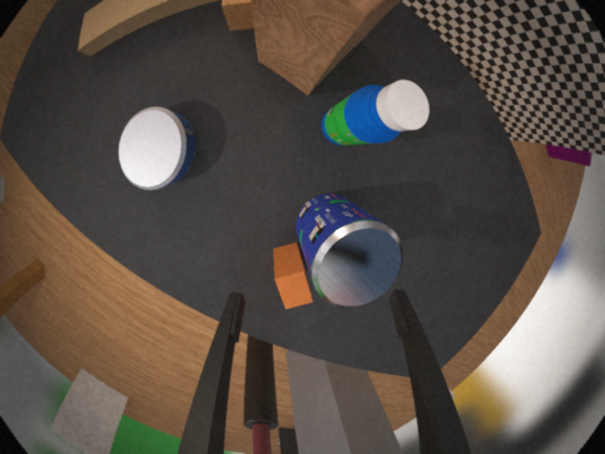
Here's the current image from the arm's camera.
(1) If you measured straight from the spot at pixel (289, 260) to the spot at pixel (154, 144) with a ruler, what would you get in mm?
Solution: 180 millimetres
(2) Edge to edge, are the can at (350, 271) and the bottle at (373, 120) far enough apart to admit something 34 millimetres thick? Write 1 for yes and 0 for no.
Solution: 1
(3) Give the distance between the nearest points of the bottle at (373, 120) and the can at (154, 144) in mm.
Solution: 136 millimetres
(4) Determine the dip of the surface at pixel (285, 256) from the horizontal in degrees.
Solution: 90 deg
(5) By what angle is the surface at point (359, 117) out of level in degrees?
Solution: 71 deg
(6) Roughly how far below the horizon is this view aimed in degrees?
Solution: 70 deg
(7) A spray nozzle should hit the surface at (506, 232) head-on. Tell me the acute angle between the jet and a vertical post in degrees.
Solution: 0 deg
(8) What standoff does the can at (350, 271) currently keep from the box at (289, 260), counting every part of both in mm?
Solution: 5 millimetres
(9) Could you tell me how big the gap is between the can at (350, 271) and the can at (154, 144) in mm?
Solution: 131 millimetres
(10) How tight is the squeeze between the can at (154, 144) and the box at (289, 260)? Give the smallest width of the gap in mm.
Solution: 133 millimetres
